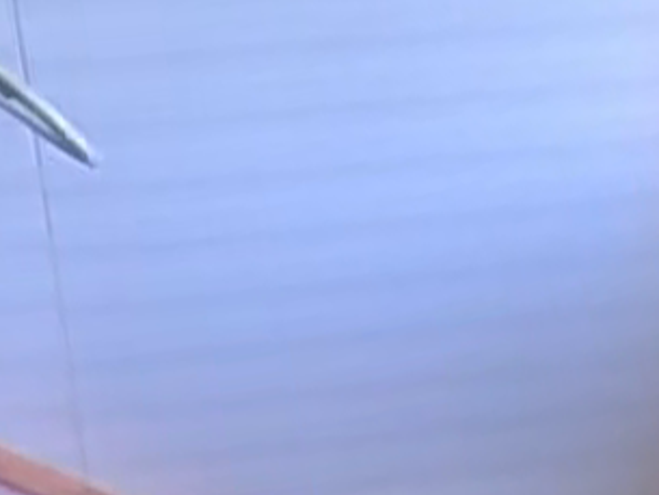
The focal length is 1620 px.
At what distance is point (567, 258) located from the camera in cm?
75.7

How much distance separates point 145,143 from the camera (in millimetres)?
675

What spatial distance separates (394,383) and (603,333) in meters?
0.105

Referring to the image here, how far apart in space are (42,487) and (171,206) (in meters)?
0.144

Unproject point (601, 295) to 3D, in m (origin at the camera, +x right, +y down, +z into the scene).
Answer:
(0.130, 0.023, 0.768)

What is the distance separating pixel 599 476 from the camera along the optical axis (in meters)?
0.818

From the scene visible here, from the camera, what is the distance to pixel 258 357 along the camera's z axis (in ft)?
2.485

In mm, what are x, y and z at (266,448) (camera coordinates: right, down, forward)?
(-30, 98, 787)

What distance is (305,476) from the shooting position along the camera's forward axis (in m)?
0.799

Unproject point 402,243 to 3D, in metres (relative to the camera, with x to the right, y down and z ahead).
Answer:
(0.034, -0.002, 0.738)

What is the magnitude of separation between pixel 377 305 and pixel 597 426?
0.139 metres

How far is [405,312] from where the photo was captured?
2.490 feet

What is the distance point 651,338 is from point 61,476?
0.947 ft

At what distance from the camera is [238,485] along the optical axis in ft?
2.609

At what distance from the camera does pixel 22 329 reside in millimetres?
726

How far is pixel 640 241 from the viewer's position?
0.753 m

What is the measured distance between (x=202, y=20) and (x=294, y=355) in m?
0.183
